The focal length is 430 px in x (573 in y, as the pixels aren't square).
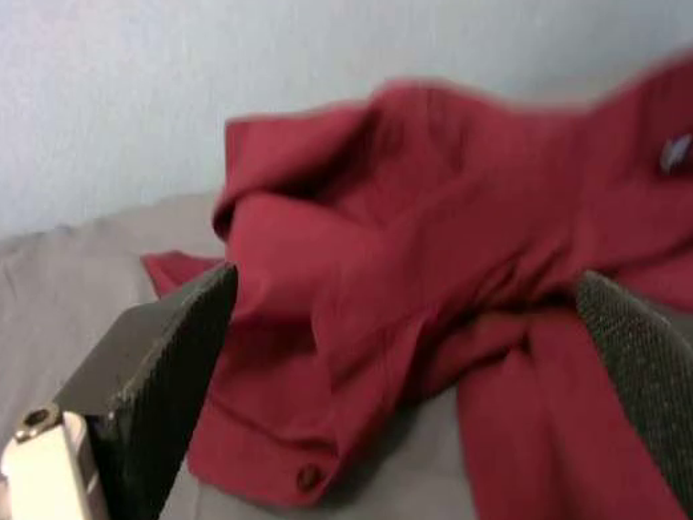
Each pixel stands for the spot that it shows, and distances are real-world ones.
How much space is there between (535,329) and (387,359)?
0.261 ft

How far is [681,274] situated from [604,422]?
72 mm

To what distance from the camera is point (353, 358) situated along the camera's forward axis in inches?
7.73

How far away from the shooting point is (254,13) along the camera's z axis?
0.508m

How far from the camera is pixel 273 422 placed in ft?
0.729

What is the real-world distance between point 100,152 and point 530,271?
0.522m

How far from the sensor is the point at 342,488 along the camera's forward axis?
0.651ft

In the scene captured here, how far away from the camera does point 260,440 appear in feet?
0.726

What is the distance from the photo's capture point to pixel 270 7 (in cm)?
50.7

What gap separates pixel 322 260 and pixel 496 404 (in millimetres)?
99

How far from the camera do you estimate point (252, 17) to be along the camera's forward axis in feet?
1.671

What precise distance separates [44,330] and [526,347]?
350 mm

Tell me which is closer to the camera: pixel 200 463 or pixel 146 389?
pixel 146 389

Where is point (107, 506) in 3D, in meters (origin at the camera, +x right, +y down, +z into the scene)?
(-0.042, 0.033, 0.077)

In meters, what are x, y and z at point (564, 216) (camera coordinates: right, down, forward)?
(0.115, -0.017, 0.221)

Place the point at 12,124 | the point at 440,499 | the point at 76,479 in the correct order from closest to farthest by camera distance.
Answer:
1. the point at 76,479
2. the point at 440,499
3. the point at 12,124

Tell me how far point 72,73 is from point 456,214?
493mm

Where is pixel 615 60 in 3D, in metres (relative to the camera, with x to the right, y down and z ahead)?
(0.365, -0.203, 0.571)

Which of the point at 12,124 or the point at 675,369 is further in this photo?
the point at 12,124

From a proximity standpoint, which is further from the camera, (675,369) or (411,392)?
(411,392)

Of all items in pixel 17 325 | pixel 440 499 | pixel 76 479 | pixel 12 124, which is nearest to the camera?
pixel 76 479

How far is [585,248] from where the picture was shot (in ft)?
0.702

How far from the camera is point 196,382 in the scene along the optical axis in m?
0.102
